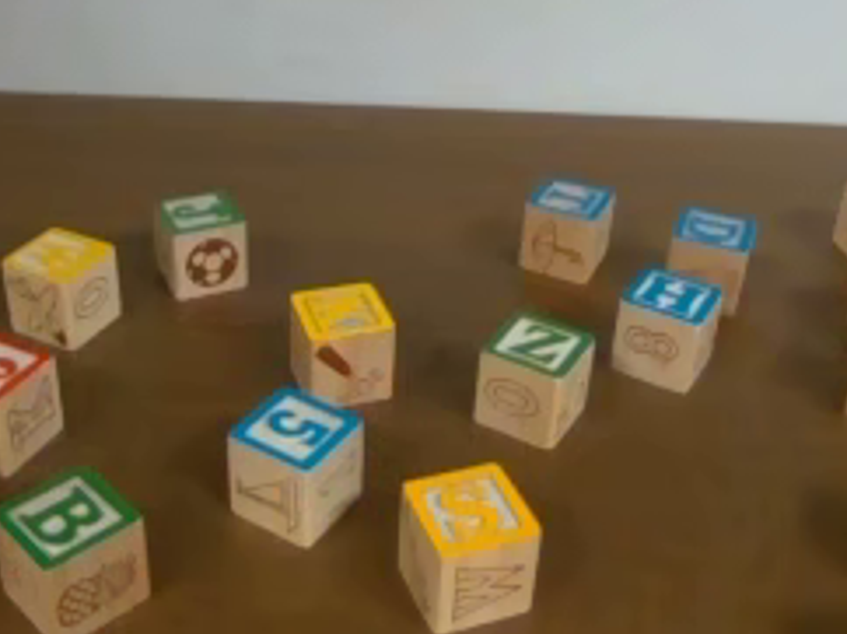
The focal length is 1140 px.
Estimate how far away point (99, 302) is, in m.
0.425
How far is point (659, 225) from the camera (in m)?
0.517
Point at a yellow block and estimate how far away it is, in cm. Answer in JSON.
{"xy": [467, 502], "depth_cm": 31.2}
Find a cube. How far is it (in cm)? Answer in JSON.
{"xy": [71, 530], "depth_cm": 29.8}
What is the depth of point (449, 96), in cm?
62.1
